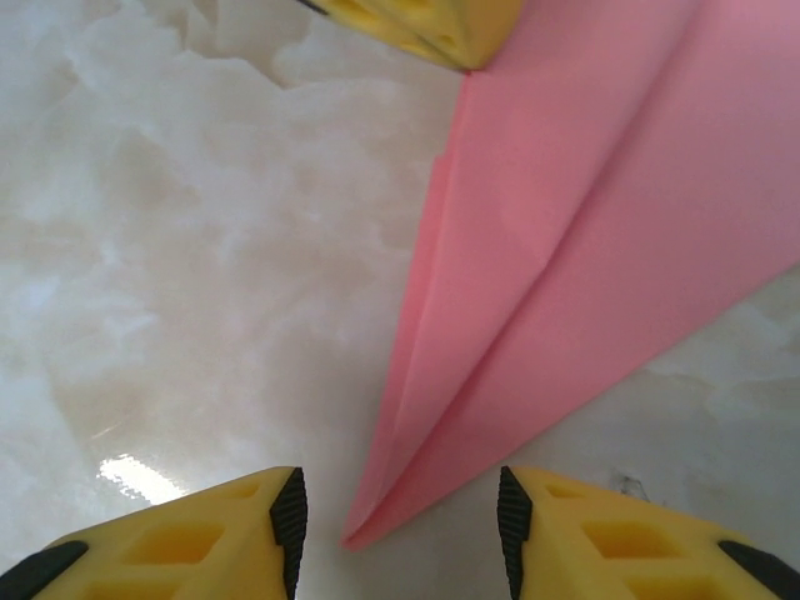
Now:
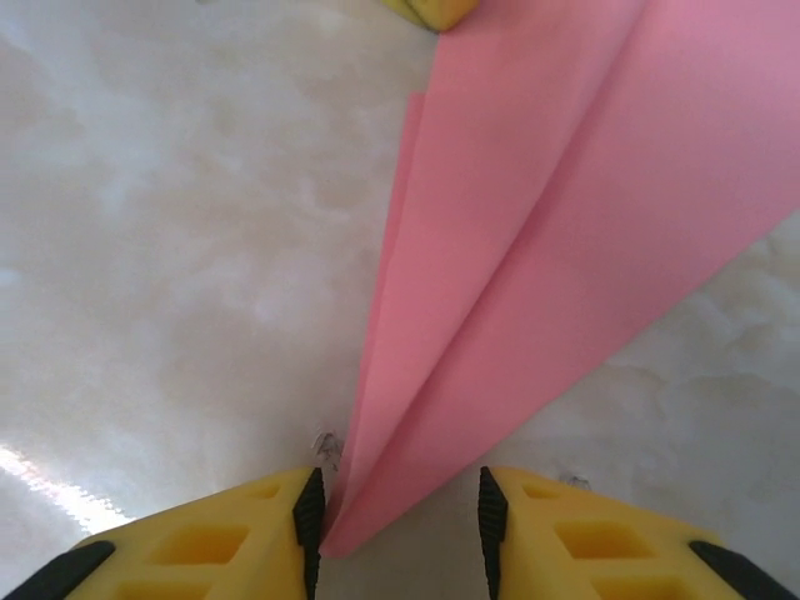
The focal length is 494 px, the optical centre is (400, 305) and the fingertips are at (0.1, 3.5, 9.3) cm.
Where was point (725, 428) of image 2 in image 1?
[778, 430]
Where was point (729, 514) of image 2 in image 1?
[786, 516]
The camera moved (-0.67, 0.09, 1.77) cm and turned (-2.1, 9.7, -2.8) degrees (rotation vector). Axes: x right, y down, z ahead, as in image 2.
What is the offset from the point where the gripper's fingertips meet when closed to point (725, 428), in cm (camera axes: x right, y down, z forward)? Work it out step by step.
Same point in image 1: (778, 430)
Lens distortion: small
With the camera's turn undone = (778, 430) rotated by (2.1, -9.7, 2.8) degrees = (652, 414)
Parallax in x = 652 - 725 = -73 px
Pixels from centre = 652 - 400 = 252 px
Depth = (focal length · move right - pixels from centre · move ahead) / parallax = (494 · (-0.67) - 252 · 1.77) / (-73) = (-330.98 - 446.04) / (-73) = -777.02 / (-73) = 10.6 cm
Right of the camera = (x - centre x) · depth / focal length = (725 - 400) · 10.6 / 494 = 7.0 cm
Down from the camera = (y - centre y) · depth / focal length = (428 - 305) · 10.6 / 494 = 2.6 cm
From the fingertips = (right, down, depth) - fingertips = (7.0, 2.6, 10.6) - (0.1, 3.5, 9.3) = (6.9, -0.9, 1.3) cm
Between the fingers? no
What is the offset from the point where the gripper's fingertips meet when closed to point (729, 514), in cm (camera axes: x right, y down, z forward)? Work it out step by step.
Same point in image 1: (786, 516)
Lens distortion: small
With the camera's turn undone = (786, 516) rotated by (2.1, -9.7, 2.8) degrees = (653, 489)
Parallax in x = 653 - 729 = -76 px
Pixels from centre = 653 - 400 = 253 px
Depth = (focal length · move right - pixels from centre · move ahead) / parallax = (494 · (-0.67) - 253 · 1.77) / (-76) = (-330.98 - 447.81) / (-76) = -778.79 / (-76) = 10.2 cm
Right of the camera = (x - centre x) · depth / focal length = (729 - 400) · 10.2 / 494 = 6.8 cm
Down from the camera = (y - centre y) · depth / focal length = (514 - 305) · 10.2 / 494 = 4.3 cm
From the fingertips = (right, down, depth) - fingertips = (6.8, 4.3, 10.2) - (0.1, 3.5, 9.3) = (6.7, 0.8, 0.9) cm
Between the fingers? no
